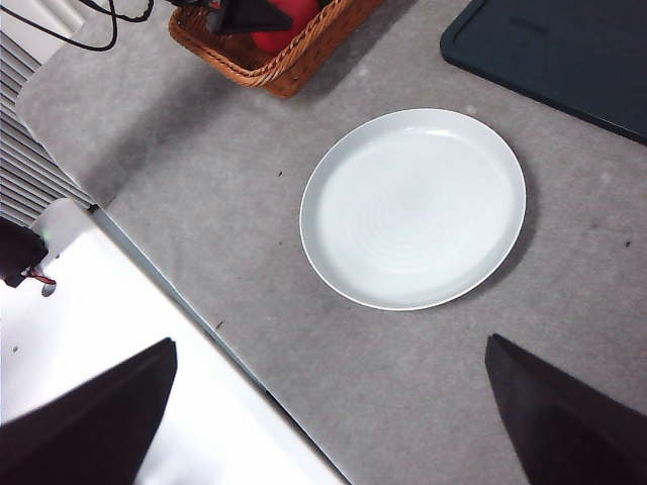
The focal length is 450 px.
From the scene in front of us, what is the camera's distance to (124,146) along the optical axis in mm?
556

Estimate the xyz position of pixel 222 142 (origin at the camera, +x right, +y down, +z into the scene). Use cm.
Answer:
(-11.9, -10.8, 50.1)

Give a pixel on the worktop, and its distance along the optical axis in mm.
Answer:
(203,202), 476 mm

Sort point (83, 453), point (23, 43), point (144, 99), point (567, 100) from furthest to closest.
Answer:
point (23, 43)
point (144, 99)
point (567, 100)
point (83, 453)

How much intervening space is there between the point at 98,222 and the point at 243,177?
18.7 centimetres

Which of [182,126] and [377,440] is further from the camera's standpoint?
[182,126]

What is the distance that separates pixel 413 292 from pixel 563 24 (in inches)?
10.96

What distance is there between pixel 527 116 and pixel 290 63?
218 mm

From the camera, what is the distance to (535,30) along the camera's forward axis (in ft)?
1.364

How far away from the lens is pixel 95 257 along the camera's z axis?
0.496 m

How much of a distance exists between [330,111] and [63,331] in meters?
0.354

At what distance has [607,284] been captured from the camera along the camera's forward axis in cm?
31.7

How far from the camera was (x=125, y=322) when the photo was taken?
0.446m

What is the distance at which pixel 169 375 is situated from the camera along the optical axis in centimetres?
11.8

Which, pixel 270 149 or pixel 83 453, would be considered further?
pixel 270 149

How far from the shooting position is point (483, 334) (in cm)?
33.1

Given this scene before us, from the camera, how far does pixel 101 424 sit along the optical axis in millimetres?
89

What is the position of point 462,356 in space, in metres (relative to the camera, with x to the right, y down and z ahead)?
(0.095, 0.083, 0.331)
